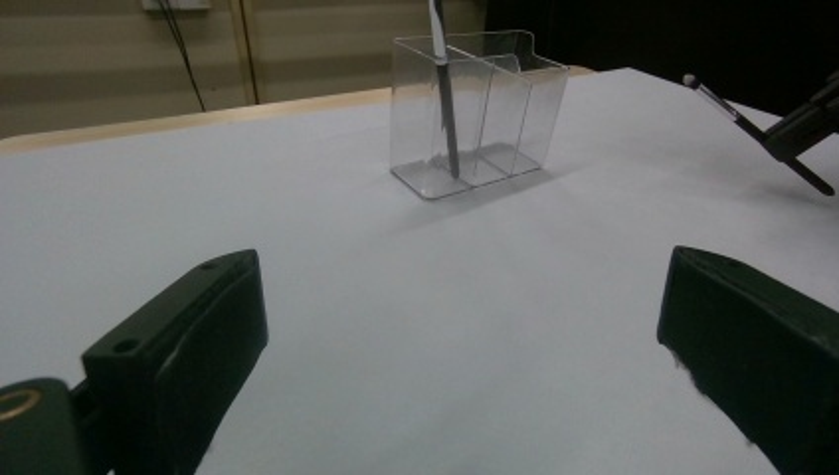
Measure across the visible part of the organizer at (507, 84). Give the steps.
Physical span ≈ 13.2 cm
Edges: (392, 115), (557, 115)
Apparent span = 557 - 392 = 165 px
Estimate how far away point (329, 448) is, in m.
0.168
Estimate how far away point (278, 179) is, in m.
0.330
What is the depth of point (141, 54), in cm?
120.2
